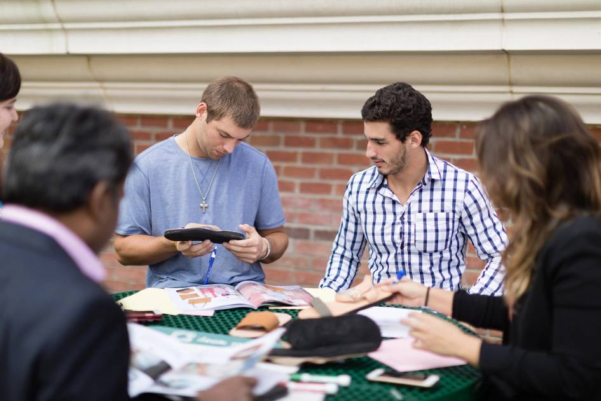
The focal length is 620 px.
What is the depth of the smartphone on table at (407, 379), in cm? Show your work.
Endpoints: (367, 373), (438, 382)
Actual span ≈ 17.8 cm
Span in the image = √((438 − 367)² + (382 − 373)²) = 72 px
Distance = focal length × actual span / span in the image = 620 × 17.8 / 72 = 153.3 cm
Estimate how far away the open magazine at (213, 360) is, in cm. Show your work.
Endpoints: (128, 376), (286, 376)
Actual span ≈ 37.7 cm
Span in the image = 286 − 128 = 158 px
Distance = focal length × actual span / span in the image = 620 × 37.7 / 158 = 147.9 cm
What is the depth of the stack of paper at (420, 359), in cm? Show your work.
Endpoints: (367, 354), (466, 364)
Actual span ≈ 27.4 cm
Span in the image = √((466 − 367)² + (364 − 354)²) = 100 px
Distance = focal length × actual span / span in the image = 620 × 27.4 / 100 = 169.9 cm
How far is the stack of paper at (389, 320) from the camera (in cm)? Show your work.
Endpoints: (358, 312), (408, 315)
Actual span ≈ 15.3 cm
Span in the image = √((408 − 358)² + (315 − 312)²) = 50 px
Distance = focal length × actual span / span in the image = 620 × 15.3 / 50 = 189.7 cm
